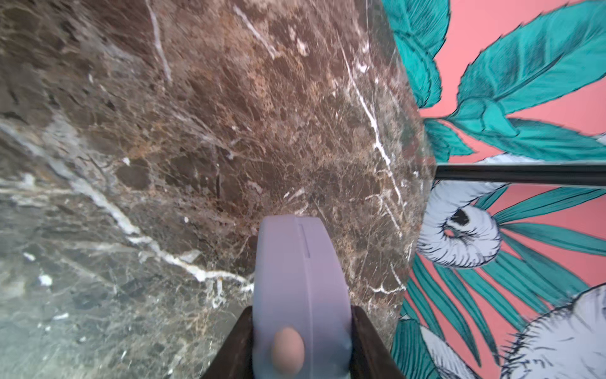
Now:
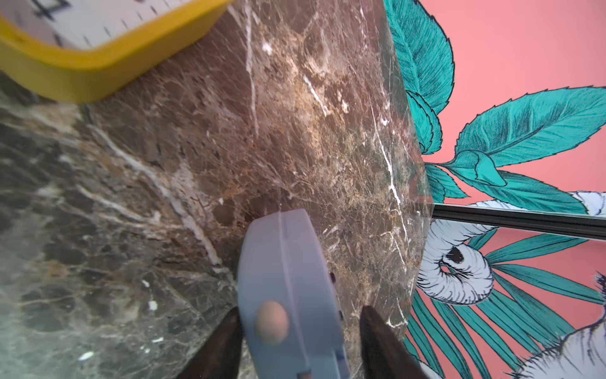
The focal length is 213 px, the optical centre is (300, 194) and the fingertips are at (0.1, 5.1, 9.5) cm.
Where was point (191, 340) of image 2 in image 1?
[110, 315]
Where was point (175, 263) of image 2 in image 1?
[69, 233]
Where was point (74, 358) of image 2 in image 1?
out of view
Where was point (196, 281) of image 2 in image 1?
[106, 253]
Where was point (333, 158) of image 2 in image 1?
[290, 110]
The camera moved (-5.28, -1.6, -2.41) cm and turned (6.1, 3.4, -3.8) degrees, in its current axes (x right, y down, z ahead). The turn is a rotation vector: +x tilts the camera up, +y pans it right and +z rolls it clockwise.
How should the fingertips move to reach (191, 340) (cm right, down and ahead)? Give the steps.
Match in image 1: (110, 315)
Lens distortion: small
Without the rotation = (110, 315) rotated by (-6.1, -3.4, 3.8) degrees = (62, 340)
Parallax in x = 62 - 191 = -129 px
Pixels from centre = 62 - 300 = -238 px
Depth = (focal length × move right - pixels from centre × move ahead) / parallax = (213 × (-5.28) - (-238) × (-2.41)) / (-129) = (-1124.64 - 573.58) / (-129) = -1698.22 / (-129) = 13.2 cm
Right of the camera ≈ -6.8 cm
Down from the camera ≈ 8.5 cm
Offset = (right, down, depth) - fingertips = (-6.8, 8.5, 13.2) - (0.1, 5.1, 9.5) = (-6.9, 3.4, 3.7) cm
Is that point where the fingertips would close? no
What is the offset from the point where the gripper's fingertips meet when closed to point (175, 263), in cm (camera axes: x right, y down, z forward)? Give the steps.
Match in image 1: (69, 233)
Lens distortion: small
Without the rotation = (69, 233) rotated by (-6.1, -3.4, 3.8) degrees = (31, 243)
Parallax in x = 31 - 175 = -144 px
Pixels from centre = 31 - 300 = -269 px
Depth = (focal length × move right - pixels from centre × move ahead) / parallax = (213 × (-5.28) - (-269) × (-2.41)) / (-144) = (-1124.64 - 648.29) / (-144) = -1772.93 / (-144) = 12.3 cm
Right of the camera ≈ -7.2 cm
Down from the camera ≈ 3.7 cm
Offset = (right, down, depth) - fingertips = (-7.2, 3.7, 12.3) - (0.1, 5.1, 9.5) = (-7.3, -1.4, 2.8) cm
Is that point where the fingertips would close? no
